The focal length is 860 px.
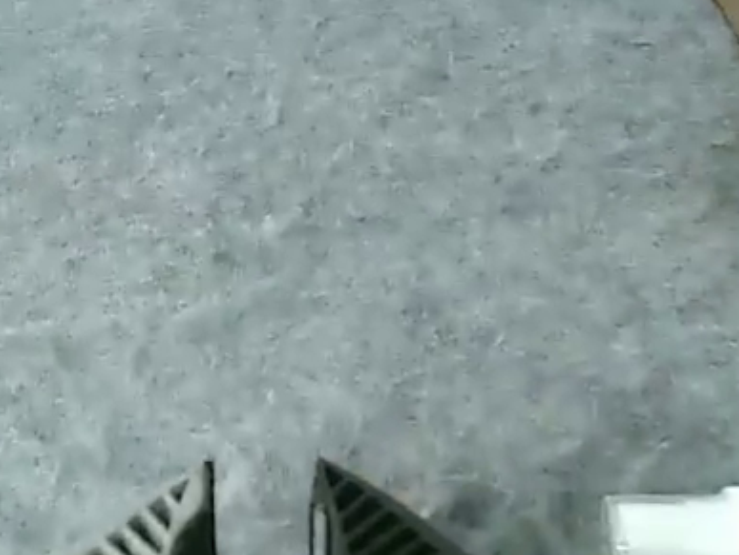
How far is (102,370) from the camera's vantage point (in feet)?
0.716

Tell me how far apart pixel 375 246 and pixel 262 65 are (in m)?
0.086

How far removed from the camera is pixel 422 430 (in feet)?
0.678

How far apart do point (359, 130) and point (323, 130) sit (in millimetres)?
11

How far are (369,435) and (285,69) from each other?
136mm

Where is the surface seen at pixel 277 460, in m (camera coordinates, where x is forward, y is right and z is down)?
(0.204, -0.022, 0.044)

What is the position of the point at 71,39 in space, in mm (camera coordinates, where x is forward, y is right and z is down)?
(302, -104, -83)

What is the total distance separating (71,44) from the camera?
0.300 meters

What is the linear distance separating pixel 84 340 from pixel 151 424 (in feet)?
0.105

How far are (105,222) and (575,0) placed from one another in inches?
6.91

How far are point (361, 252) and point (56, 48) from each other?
0.465 feet

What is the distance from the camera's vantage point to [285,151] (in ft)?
0.865

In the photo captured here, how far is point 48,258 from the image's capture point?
0.240 metres

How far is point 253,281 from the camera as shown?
0.233 meters

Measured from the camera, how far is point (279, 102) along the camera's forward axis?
27.7 centimetres

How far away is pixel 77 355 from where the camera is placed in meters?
0.221

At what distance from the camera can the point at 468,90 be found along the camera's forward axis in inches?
11.00

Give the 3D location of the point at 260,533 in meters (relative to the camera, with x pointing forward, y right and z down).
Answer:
(0.194, -0.025, 0.059)
